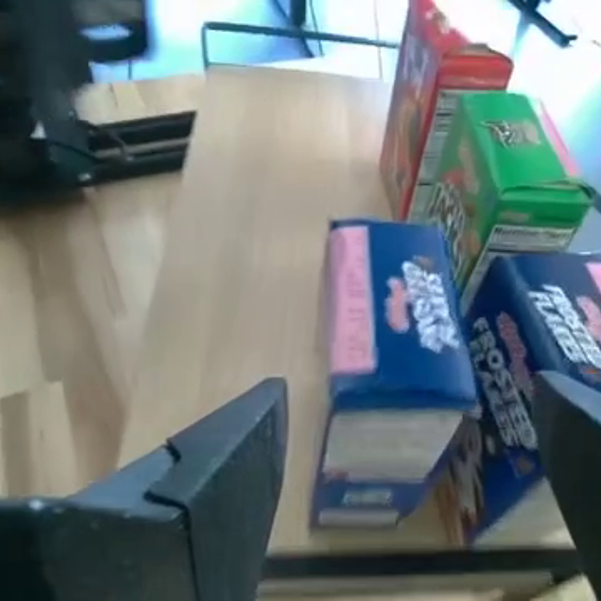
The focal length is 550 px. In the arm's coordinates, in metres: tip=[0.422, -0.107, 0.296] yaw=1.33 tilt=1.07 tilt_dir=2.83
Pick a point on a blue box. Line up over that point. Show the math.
Blue box: pixel (401, 373)
Spot straight below the gripper: (346, 585)
Gap right in the image ~ 0.002 m
Gap up in the image ~ 0.024 m
Image right, in the arm's axes = (cos(yaw), sin(yaw)) = (cos(1.33), sin(1.33)) = (0.238, 0.971)
Image up, in the arm's axes = (-sin(yaw), cos(yaw)) = (-0.971, 0.238)
Move = gap right * image right + gap up * image up = 0.002 * (0.238, 0.971) + 0.024 * (-0.971, 0.238) = (-0.023, 0.008) m
Goal = tip + move = (0.422, -0.107) + (-0.023, 0.008) = (0.399, -0.099) m
Length of the move = sqrt((-0.023)**2 + 0.008**2) = 0.024 m
Lined up before the move (within 0.02 m)? 0.024 >= 0.02, so no
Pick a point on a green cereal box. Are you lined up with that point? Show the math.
Green cereal box: pixel (510, 201)
Spot straight below the gripper: (346, 585)
Gap right in the image ~ 0.048 m
Gap up in the image ~ 0.107 m
Image right, in the arm's axes = (cos(yaw), sin(yaw)) = (cos(1.33), sin(1.33)) = (0.238, 0.971)
Image up, in the arm's axes = (-sin(yaw), cos(yaw)) = (-0.971, 0.238)
Move = gap right * image right + gap up * image up = 0.048 * (0.238, 0.971) + 0.107 * (-0.971, 0.238) = (-0.092, 0.072) m
Goal = tip + move = (0.422, -0.107) + (-0.092, 0.072) = (0.330, -0.035) m
Length of the move = sqrt((-0.092)**2 + 0.072**2) = 0.117 m
Lined up (within 0.02 m)? 0.117 >= 0.02, so no
